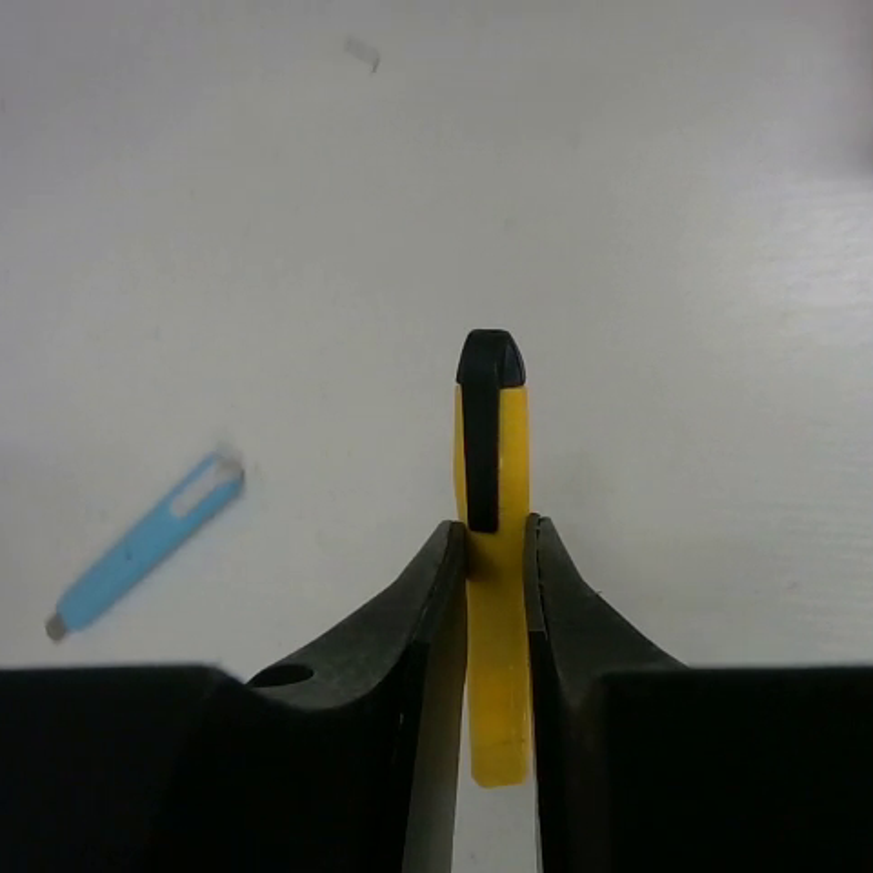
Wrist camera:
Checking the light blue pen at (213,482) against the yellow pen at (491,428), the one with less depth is the yellow pen.
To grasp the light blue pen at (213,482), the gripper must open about 20 mm.
